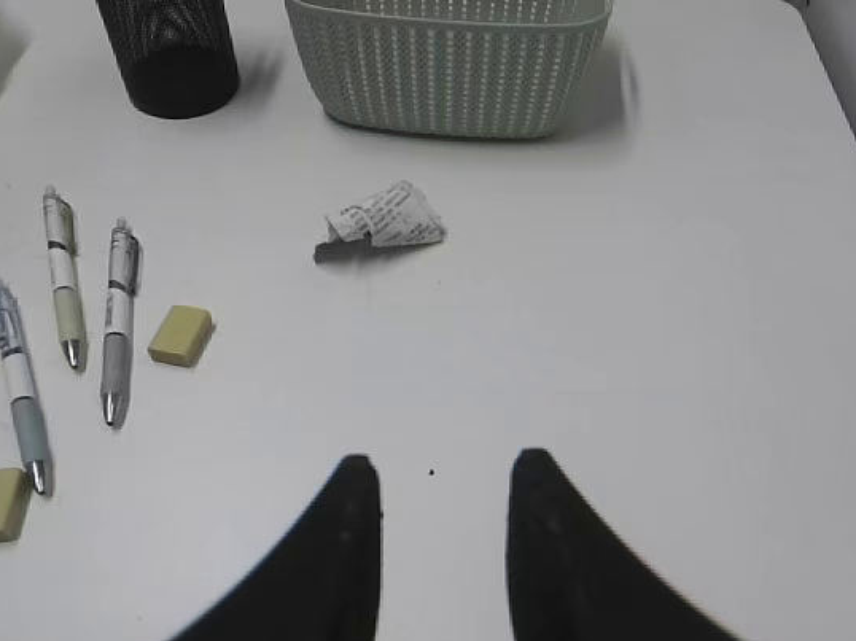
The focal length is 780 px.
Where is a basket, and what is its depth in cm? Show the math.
Pixel: (433, 67)
Opposite edges: (304, 69), (586, 69)
Size in the image = 586 − 304 = 282 px
Physical size ≈ 17.3 cm
Depth = focal length × physical size / size in the image = 780 × 17.3 / 282 = 47.9 cm
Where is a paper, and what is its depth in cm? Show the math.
Pixel: (395, 215)
Opposite edges: (382, 191), (387, 245)
Size in the image = √((387 − 382)² + (245 − 191)²) = 54 px
Physical size ≈ 3.1 cm
Depth = focal length × physical size / size in the image = 780 × 3.1 / 54 = 44.8 cm
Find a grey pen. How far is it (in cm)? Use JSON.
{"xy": [5, 322], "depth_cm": 40.6}
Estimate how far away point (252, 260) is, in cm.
44.3
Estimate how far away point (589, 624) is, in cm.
7.5
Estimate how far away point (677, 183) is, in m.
0.488
